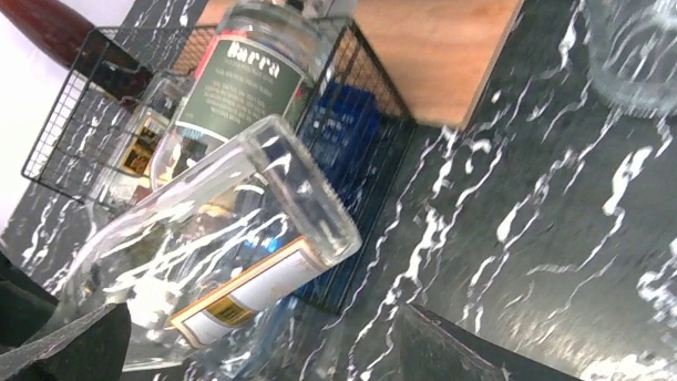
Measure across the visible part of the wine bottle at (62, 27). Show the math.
True size ~ 6.9 cm
Edge pixels: (44, 52), (75, 11)
Size in the image = sqrt((75 - 44)**2 + (52 - 11)**2) = 51 px
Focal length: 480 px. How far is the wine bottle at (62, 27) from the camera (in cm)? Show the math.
Depth = focal length * true size / size in the image = 480 * 6.9 / 51 = 64.9 cm
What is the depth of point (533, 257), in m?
0.363
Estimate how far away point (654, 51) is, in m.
0.358
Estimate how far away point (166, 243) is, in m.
0.244
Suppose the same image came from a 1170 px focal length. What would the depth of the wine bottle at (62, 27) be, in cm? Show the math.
Depth = focal length * true size / size in the image = 1170 * 6.9 / 51 = 158.3 cm
